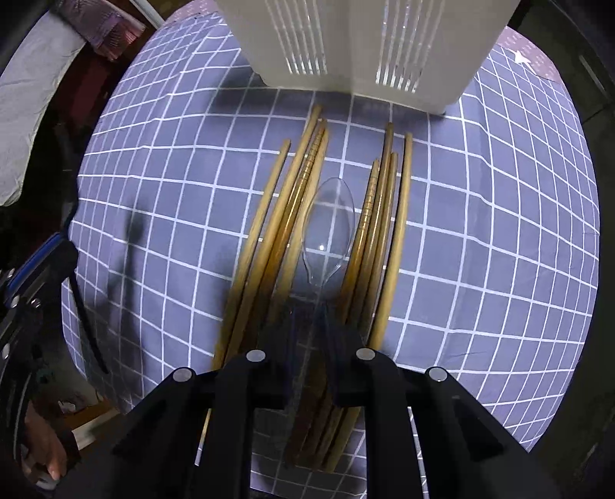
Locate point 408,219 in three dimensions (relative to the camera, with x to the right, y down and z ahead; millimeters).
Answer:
(58, -19, 124)

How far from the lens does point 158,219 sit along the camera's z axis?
0.490 feet

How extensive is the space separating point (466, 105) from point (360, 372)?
0.600 feet

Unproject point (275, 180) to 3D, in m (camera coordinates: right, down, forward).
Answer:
(-0.017, -0.043, 0.134)

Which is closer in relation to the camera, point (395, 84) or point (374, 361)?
point (374, 361)

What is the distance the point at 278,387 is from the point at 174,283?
0.114m

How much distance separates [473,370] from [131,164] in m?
0.312

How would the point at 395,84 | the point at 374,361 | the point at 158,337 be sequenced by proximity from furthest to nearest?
the point at 158,337 → the point at 395,84 → the point at 374,361

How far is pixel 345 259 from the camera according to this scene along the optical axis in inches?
5.06

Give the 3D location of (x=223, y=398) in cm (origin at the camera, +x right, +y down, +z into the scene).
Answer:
(-2.4, 4.3, 5.8)

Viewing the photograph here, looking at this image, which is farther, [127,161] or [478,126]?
[127,161]

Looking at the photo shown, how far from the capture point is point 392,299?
0.122 m

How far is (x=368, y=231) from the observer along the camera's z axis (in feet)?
0.412

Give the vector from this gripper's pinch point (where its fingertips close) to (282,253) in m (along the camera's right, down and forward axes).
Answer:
(-0.014, -0.037, 0.003)

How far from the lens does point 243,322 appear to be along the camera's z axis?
133mm

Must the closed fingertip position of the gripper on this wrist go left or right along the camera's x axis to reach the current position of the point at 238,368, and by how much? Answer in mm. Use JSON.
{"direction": "left", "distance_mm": 24}

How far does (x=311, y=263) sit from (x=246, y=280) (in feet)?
0.128

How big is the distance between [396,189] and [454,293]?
70 millimetres

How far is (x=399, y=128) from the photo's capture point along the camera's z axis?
0.125m

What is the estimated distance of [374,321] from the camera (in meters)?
0.123

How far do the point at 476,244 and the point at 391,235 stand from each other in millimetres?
57

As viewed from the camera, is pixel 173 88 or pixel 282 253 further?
pixel 173 88

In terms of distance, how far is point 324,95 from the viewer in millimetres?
133

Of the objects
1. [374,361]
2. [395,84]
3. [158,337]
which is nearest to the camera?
[374,361]

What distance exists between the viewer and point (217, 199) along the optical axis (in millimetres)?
142

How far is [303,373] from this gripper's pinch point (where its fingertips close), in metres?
0.036

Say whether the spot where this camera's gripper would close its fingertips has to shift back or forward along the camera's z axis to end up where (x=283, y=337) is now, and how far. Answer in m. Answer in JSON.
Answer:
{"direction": "back", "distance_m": 0.038}
